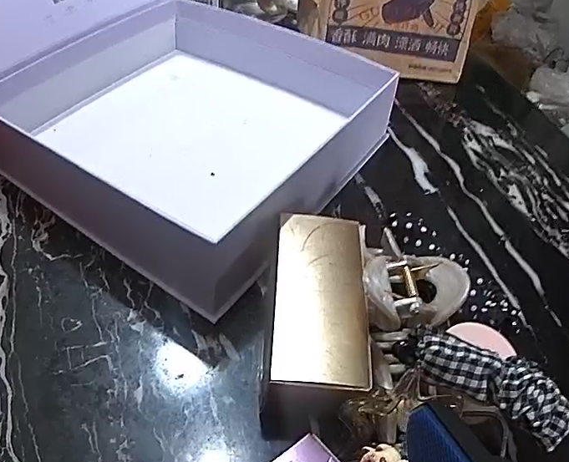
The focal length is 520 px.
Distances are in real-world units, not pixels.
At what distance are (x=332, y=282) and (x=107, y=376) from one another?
12.0 centimetres

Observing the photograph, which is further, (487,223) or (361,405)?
(487,223)

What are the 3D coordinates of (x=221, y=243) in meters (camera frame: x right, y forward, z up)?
(-0.028, 0.231, -0.006)

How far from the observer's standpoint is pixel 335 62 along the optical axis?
386 millimetres

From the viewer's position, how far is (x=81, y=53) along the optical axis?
366 millimetres

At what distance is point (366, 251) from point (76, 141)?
22.7cm

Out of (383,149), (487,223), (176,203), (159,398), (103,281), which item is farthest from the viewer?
(383,149)

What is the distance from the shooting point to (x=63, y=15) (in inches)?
13.74

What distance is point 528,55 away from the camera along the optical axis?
173.5 cm

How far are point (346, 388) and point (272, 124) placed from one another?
9.36 inches

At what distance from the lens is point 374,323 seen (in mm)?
239

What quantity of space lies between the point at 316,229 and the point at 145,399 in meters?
0.122

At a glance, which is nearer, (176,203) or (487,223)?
(176,203)

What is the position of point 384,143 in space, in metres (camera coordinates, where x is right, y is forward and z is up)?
(0.081, 0.398, 0.069)

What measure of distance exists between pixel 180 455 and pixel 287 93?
0.307 m

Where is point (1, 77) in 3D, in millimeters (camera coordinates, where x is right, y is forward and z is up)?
(-197, 313, 113)

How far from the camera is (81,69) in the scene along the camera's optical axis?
374mm

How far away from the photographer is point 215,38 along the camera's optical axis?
1.424 ft

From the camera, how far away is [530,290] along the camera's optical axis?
1.017 ft

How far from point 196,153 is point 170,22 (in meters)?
0.166

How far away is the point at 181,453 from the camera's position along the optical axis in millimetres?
214

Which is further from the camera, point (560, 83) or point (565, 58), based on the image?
point (565, 58)

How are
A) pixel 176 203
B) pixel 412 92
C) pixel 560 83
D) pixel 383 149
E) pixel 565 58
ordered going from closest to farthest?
1. pixel 176 203
2. pixel 383 149
3. pixel 412 92
4. pixel 560 83
5. pixel 565 58
